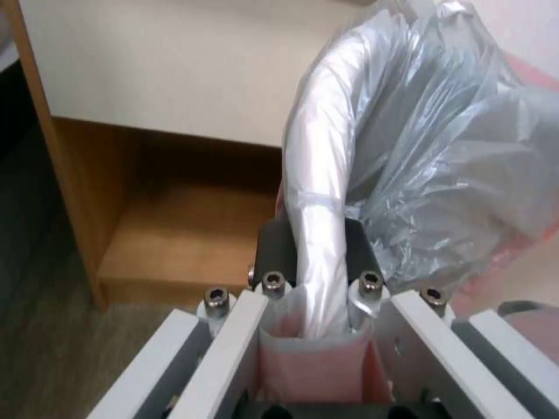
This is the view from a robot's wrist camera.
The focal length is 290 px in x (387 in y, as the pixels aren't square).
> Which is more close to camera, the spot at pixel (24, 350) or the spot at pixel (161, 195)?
spot at pixel (24, 350)
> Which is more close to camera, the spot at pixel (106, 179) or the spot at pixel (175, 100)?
spot at pixel (175, 100)
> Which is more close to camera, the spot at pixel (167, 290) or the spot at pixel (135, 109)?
spot at pixel (135, 109)
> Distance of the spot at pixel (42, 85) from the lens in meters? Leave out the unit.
0.286
